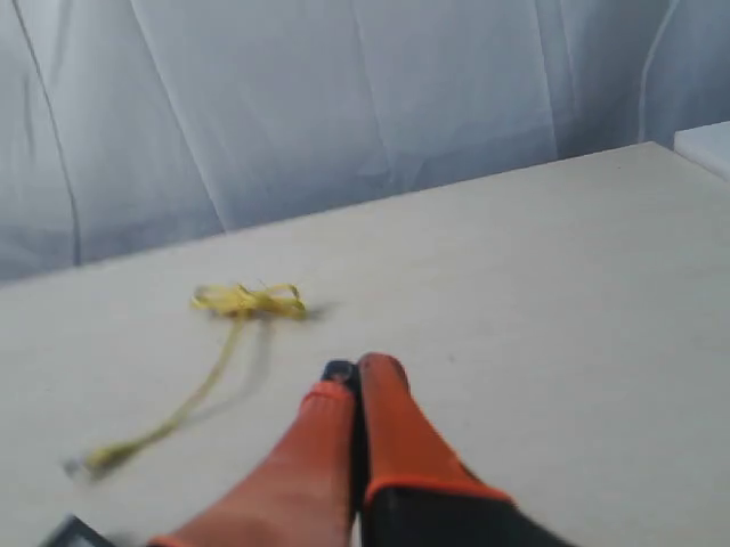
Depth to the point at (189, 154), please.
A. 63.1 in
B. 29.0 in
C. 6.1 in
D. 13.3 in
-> B. 29.0 in
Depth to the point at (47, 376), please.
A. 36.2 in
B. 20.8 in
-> B. 20.8 in
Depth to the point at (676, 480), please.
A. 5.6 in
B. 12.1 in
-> B. 12.1 in
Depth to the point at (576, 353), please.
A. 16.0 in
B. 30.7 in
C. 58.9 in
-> A. 16.0 in
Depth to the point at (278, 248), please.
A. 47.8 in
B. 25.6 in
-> B. 25.6 in
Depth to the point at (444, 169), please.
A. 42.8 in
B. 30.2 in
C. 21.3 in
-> B. 30.2 in
